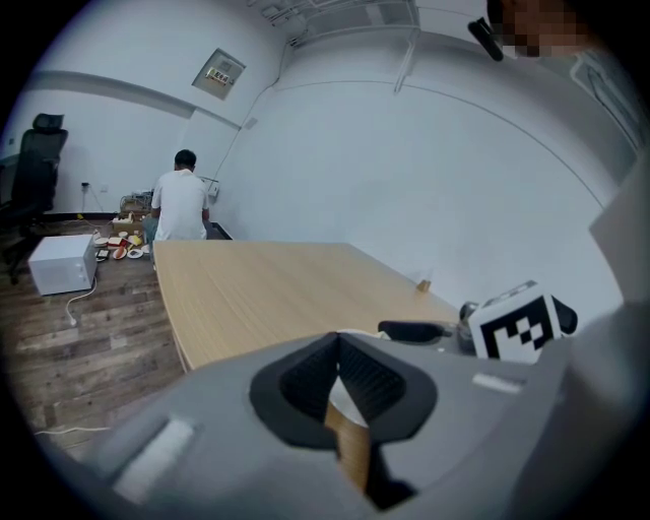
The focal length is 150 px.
distance camera the spot at (419, 336) Around 0.18 meters.
For this image, determine the depth of the spot at (395, 334). Around 0.19 meters.
If I drew a straight line from the spot at (395, 334) to the spot at (423, 324), how long would it be? Around 0.04 meters.
what's the gap in depth from the spot at (199, 345) to the spot at (268, 168) Around 1.20 meters.
Say the depth of the spot at (278, 153). Around 1.26 meters.
Work out how far the spot at (423, 324) is from the camera's viewpoint. Around 0.18 meters.
Give the 3D distance separating the spot at (278, 153) and the spot at (199, 345). Around 1.62 meters.
